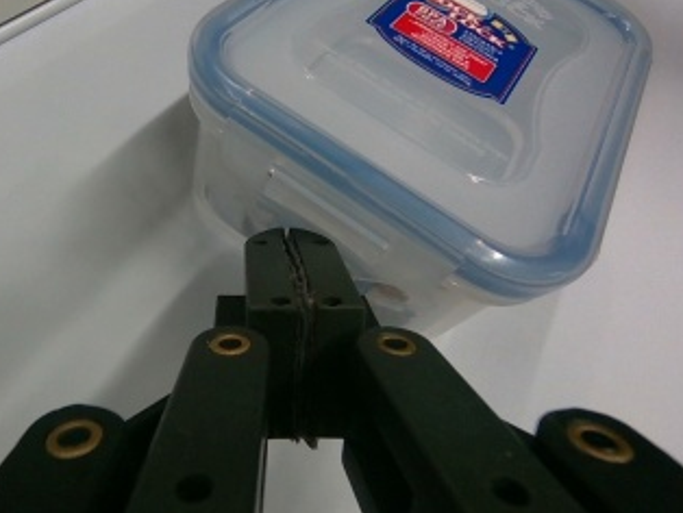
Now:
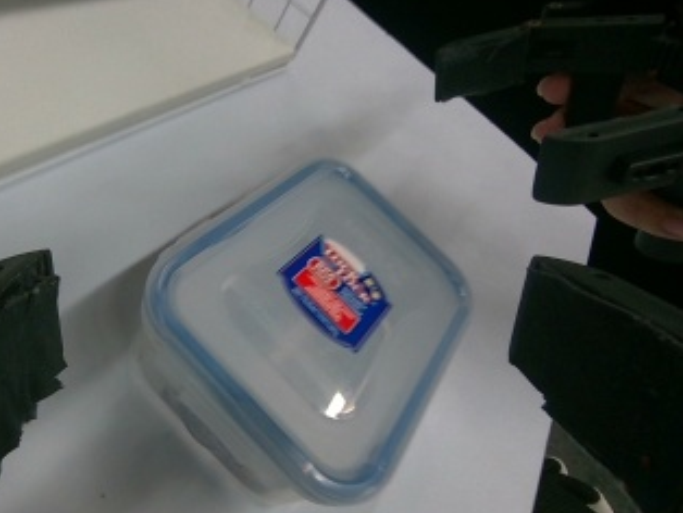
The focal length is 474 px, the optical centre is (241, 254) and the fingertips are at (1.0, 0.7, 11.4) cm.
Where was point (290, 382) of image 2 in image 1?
[419, 144]
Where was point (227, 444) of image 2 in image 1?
[351, 247]
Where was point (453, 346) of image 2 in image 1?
[638, 93]
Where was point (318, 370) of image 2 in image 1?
[455, 126]
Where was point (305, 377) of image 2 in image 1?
[438, 135]
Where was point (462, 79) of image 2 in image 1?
out of view
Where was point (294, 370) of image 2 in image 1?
[421, 129]
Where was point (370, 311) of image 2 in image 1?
[510, 56]
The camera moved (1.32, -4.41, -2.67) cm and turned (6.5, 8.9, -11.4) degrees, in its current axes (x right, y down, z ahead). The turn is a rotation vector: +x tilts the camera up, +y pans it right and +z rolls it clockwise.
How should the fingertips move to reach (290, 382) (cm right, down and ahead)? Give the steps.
Match in image 1: (419, 144)
Lens distortion: small
Without the rotation = (419, 144) rotated by (-6.5, -8.9, 11.4) degrees = (349, 231)
Shift in y = 231 − 382 = -151 px
Pixels from centre = 231 − 254 = -23 px
Depth = (focal length × move down − pixels from centre × move ahead) ÷ shift = (474 × (-4.41) − (-23) × (-2.67)) ÷ (-151) = (-2090.34 − 61.41) ÷ (-151) = -2151.75 ÷ (-151) = 14.2 cm
Right of the camera = (x − centre x) × depth ÷ focal length = (290 − 241) × 14.2 ÷ 474 = 1.5 cm
Down from the camera = (y − centre y) × depth ÷ focal length = (382 − 254) × 14.2 ÷ 474 = 3.8 cm
From the fingertips = (right, down, depth) − fingertips = (1.5, 3.8, 14.2) − (1.0, 0.7, 11.4) = (0.5, 3.1, 2.8) cm
Would closing now pinch that exact spot? no
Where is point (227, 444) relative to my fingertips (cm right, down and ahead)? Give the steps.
Match in image 1: (351, 247)
Lens distortion: small
Without the rotation = (351, 247) rotated by (-6.5, -8.9, 11.4) degrees = (270, 315)
Shift in y = 315 − 444 = -129 px
Pixels from centre = 315 − 254 = 61 px
Depth = (focal length × move down − pixels from centre × move ahead) ÷ shift = (474 × (-4.41) − 61 × (-2.67)) ÷ (-129) = (-2090.34 − (-162.87)) ÷ (-129) = -1927.47 ÷ (-129) = 14.9 cm
Right of the camera = (x − centre x) × depth ÷ focal length = (227 − 241) × 14.9 ÷ 474 = -0.4 cm
Down from the camera = (y − centre y) × depth ÷ focal length = (444 − 254) × 14.9 ÷ 474 = 6.0 cm
From the fingertips = (right, down, depth) − fingertips = (-0.4, 6.0, 14.9) − (1.0, 0.7, 11.4) = (-1.4, 5.3, 3.5) cm
Would closing now pinch that exact spot? no
